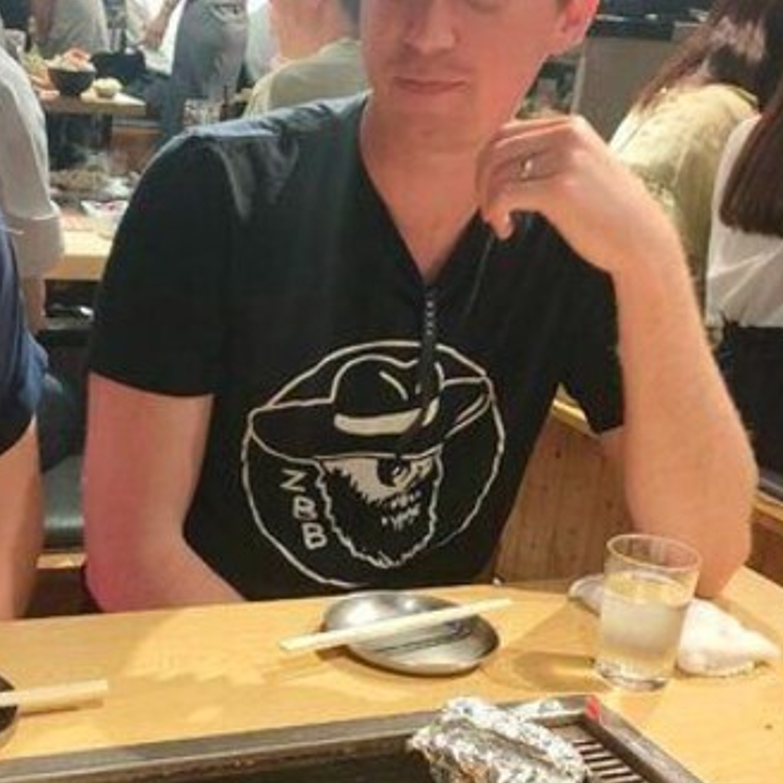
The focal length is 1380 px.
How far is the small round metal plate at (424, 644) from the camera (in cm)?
137.0
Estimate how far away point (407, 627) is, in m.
1.342
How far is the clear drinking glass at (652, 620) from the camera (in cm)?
135.0
